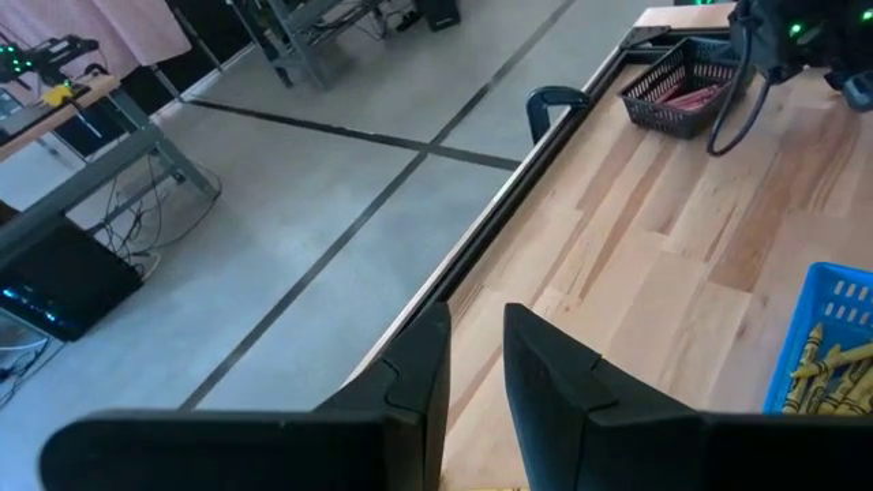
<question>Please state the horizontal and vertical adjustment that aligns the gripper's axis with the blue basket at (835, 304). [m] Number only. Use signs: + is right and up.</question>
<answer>[+0.31, -0.11]</answer>
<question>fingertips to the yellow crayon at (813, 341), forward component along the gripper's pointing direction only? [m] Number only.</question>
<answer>0.21</answer>
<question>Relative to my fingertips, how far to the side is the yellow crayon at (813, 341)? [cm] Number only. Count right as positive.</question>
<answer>+29</answer>
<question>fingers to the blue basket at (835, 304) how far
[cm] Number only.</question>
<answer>40</answer>
